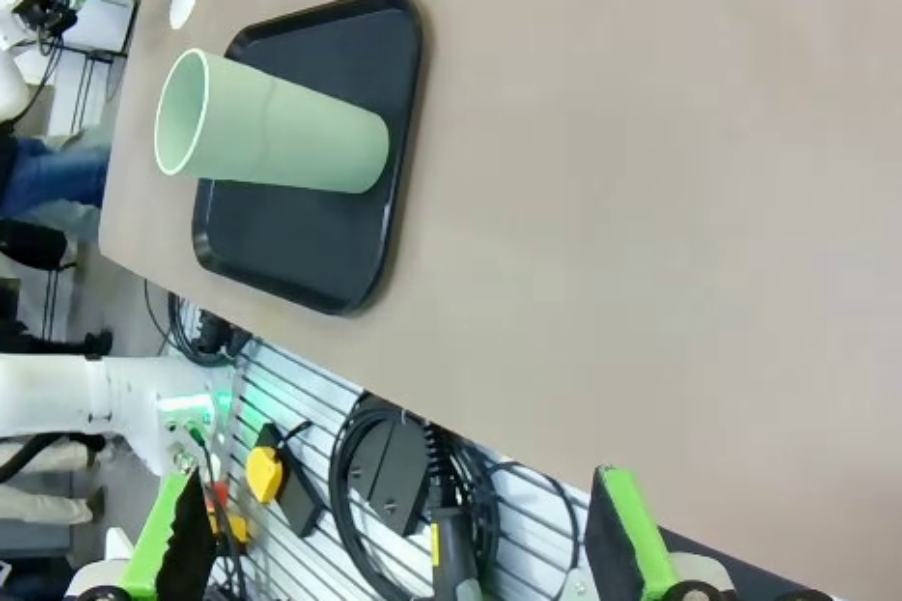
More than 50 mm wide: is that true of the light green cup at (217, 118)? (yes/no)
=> Yes.
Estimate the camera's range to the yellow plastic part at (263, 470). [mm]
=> 855
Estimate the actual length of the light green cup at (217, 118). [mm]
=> 172
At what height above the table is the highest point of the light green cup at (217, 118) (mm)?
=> 162
